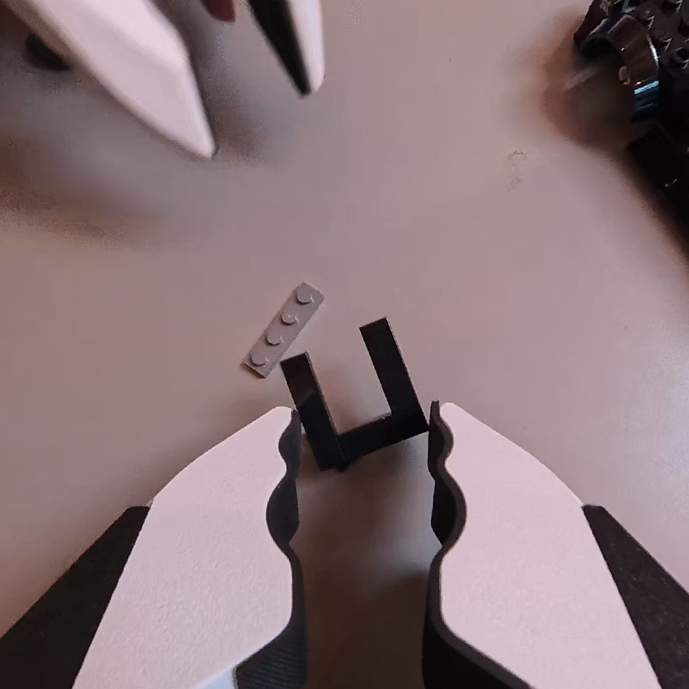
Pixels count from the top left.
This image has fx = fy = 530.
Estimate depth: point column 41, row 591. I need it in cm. Point column 41, row 591 sits about 16.4 cm away.
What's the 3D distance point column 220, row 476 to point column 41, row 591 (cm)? ~11.3 cm
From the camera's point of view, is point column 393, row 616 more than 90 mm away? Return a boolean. true
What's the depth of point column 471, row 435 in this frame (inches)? About 4.3 in from the camera.
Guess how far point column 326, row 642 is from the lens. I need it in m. About 0.142 m from the camera.
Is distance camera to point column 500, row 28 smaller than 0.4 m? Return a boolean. true
